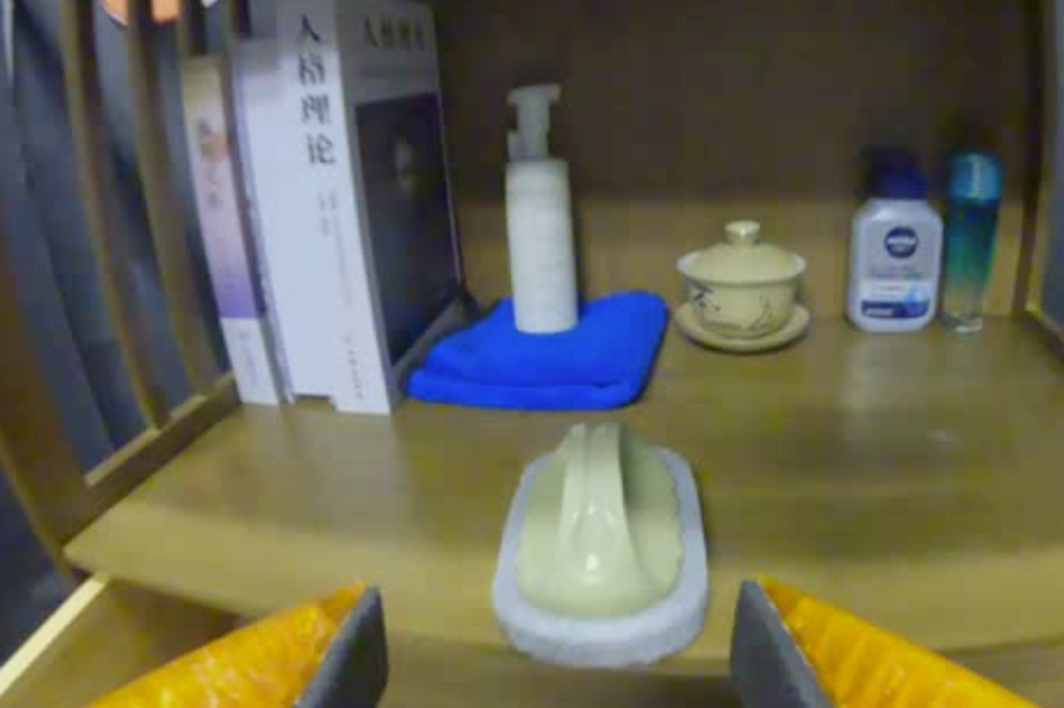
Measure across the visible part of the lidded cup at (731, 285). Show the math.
Actual size ≈ 7.6 cm
Edge pixels: (682, 281), (802, 292)
Size in pixels = √((802 - 682)² + (292 - 281)²) = 121 px
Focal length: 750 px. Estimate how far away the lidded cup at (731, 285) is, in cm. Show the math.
Distance from the camera = focal length · actual size / size in pixels = 750 · 7.6 / 121 = 47.1 cm
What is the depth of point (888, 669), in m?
0.10
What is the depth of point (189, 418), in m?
0.39
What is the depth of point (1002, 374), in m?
0.41
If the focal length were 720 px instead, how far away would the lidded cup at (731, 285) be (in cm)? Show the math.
Distance from the camera = focal length · actual size / size in pixels = 720 · 7.6 / 121 = 45.2 cm
